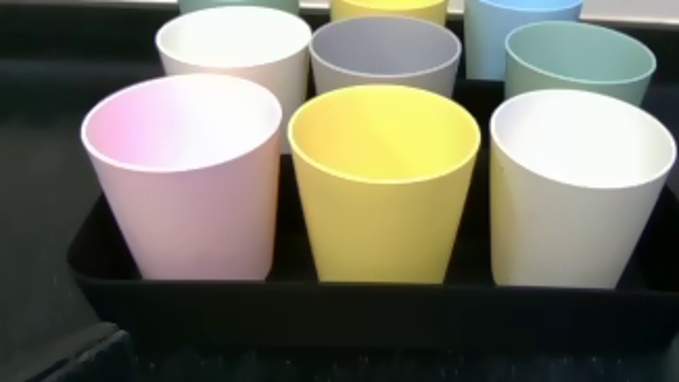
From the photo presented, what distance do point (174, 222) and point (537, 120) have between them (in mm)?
155

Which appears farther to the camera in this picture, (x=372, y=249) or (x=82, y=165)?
(x=82, y=165)

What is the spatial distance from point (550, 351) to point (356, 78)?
0.475 feet

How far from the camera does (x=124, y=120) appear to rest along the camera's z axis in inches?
11.01

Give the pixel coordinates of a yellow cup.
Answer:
[385,182]

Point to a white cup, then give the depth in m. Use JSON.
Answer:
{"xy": [581, 186], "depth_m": 0.227}

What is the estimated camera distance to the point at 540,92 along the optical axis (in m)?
0.282

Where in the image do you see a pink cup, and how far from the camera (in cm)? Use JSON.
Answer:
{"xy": [182, 176], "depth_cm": 25.0}

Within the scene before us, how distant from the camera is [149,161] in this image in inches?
11.40

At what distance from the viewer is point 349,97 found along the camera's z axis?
28.2 centimetres

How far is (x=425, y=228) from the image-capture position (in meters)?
0.251

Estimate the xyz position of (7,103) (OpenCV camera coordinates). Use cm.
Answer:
(-21.8, -5.9, 47.5)

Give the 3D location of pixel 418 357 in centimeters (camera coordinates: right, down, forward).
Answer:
(3.4, 6.9, 28.0)

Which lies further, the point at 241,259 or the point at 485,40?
the point at 485,40

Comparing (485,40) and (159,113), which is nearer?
(159,113)

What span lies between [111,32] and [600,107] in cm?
36.0

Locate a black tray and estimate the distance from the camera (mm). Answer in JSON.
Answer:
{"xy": [397, 309], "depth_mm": 264}

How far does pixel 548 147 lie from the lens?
29.1 centimetres

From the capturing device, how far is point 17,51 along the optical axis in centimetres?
51.8

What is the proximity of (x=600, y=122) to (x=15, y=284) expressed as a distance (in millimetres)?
274

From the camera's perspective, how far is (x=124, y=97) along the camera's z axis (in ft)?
0.921
